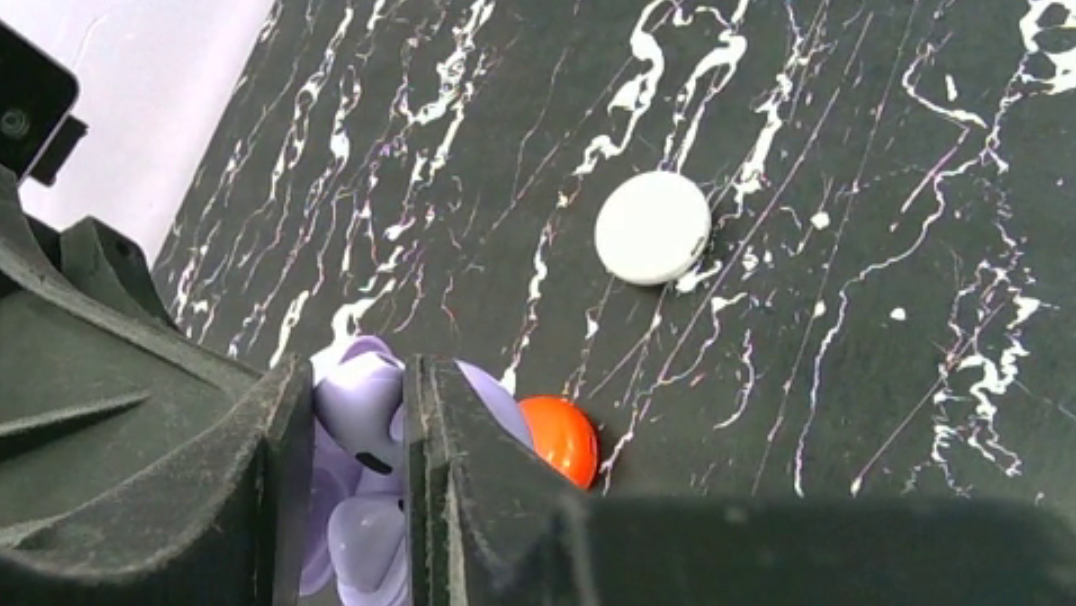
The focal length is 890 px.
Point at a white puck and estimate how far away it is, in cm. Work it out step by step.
Position in the image: (656, 219)
Endpoints: (610, 270), (694, 186)
Apparent size = sqrt((694 - 610)^2 + (270 - 186)^2) = 119 px
Physical size ≈ 4.9 cm
Distance = focal length * physical size / apparent size = 890 * 4.9 / 119 = 36.6 cm
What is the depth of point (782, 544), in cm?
3.3
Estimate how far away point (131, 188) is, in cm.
71.3
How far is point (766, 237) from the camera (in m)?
0.35
